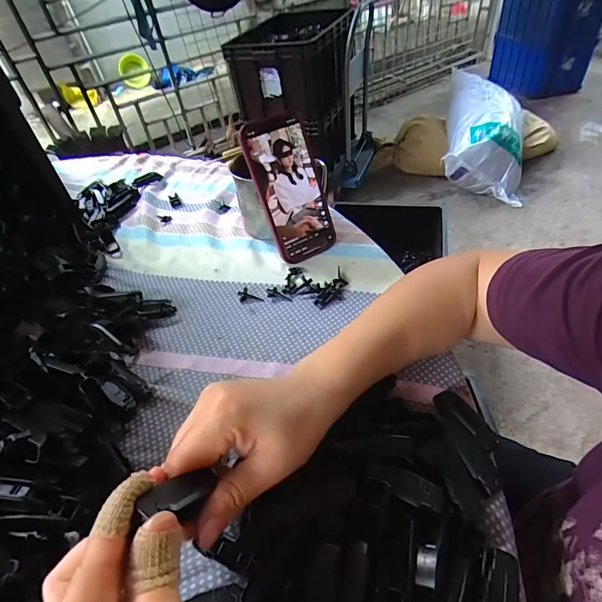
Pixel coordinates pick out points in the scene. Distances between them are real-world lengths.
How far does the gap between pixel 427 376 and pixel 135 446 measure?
0.845 feet

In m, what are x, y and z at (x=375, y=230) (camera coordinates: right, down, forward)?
(0.286, -0.272, 1.450)

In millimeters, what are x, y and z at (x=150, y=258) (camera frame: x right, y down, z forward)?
(-197, -55, 498)

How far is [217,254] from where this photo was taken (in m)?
0.490

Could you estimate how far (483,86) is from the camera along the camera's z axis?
206.4cm

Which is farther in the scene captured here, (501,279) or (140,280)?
(140,280)

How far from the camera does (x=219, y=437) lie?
202mm

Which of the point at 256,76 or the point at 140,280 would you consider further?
the point at 256,76

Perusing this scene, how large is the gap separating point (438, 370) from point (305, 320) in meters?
0.139

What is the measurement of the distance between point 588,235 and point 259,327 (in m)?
1.855

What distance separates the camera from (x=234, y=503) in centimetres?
19.9

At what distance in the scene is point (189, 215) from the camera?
0.562 meters

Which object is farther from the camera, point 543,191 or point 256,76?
point 543,191

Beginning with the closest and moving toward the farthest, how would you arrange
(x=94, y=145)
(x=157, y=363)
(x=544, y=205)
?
(x=157, y=363) < (x=544, y=205) < (x=94, y=145)

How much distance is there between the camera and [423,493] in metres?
0.242

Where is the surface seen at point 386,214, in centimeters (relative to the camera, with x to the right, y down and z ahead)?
(31.2, -31.6, 138.3)

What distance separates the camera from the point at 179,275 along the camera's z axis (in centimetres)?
46.8

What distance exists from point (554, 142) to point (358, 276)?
248.6 centimetres

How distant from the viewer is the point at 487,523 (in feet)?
0.838

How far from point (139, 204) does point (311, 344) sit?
0.404m

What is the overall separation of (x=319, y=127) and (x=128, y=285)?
1.580 m

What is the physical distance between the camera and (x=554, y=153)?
227.9 centimetres

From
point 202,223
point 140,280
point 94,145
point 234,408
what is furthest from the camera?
point 94,145
